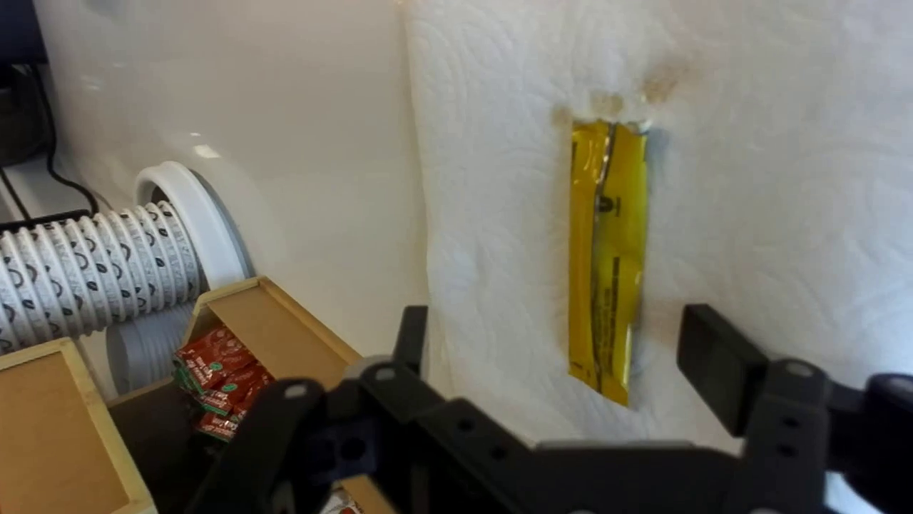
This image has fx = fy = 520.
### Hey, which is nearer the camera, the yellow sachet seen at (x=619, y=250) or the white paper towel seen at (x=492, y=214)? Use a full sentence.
Of the yellow sachet seen at (x=619, y=250) and the white paper towel seen at (x=492, y=214), the shallower in depth is the yellow sachet.

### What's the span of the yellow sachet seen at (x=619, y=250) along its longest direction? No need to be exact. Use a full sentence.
The longest side of the yellow sachet seen at (x=619, y=250) is approximately 9 centimeters.

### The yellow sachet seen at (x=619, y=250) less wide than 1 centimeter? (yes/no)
no

